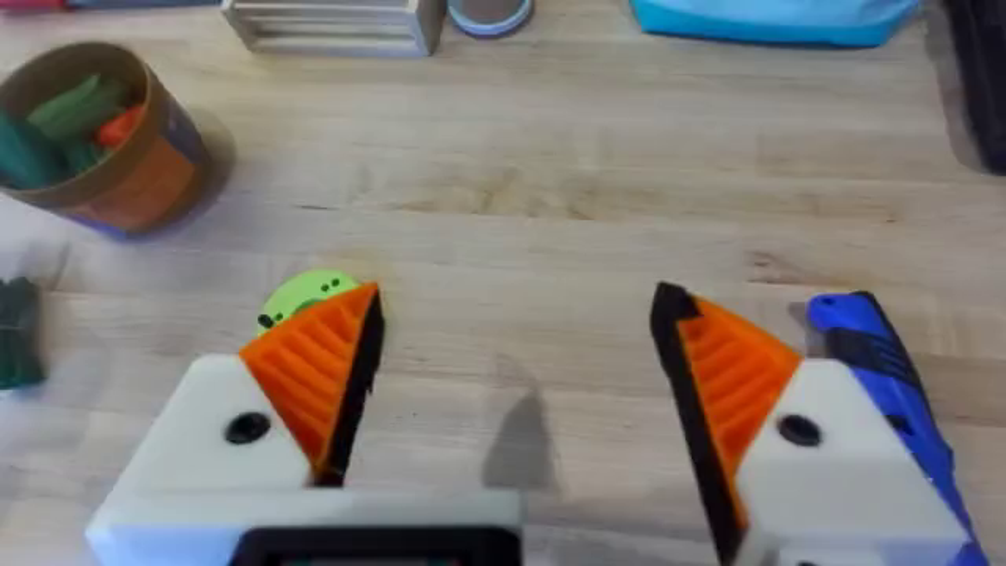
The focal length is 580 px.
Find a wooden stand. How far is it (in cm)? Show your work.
Pixel: (382, 29)
Edges: (234, 28), (440, 28)
Apparent size = 440 - 234 = 206 px
Real size ≈ 19.1 cm
Distance from the camera = focal length × real size / apparent size = 580 × 19.1 / 206 = 53.8 cm
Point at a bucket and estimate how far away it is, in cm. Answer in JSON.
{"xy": [137, 191], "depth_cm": 43.8}
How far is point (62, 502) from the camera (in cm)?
41.4
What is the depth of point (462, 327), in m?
0.434
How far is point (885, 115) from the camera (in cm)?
46.7
